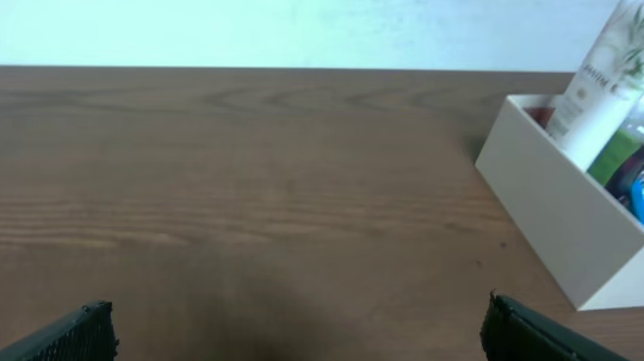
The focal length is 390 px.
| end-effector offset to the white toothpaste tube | 9.9 in to the right, 1.2 in up, 9.1 in forward |
